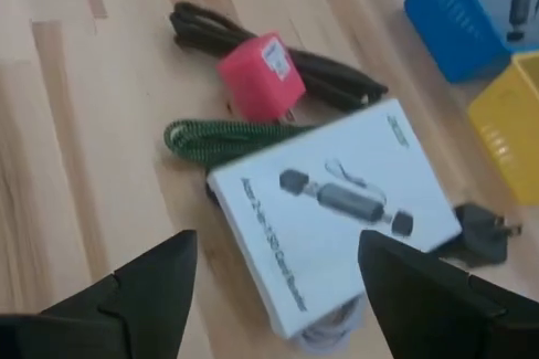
What translation of the gripper, in its own frame, lands the fingertips on the red charger at 263,73 in centimetres?
=> left: 0.1 centimetres, then up: 4.2 centimetres, then forward: 10.7 centimetres
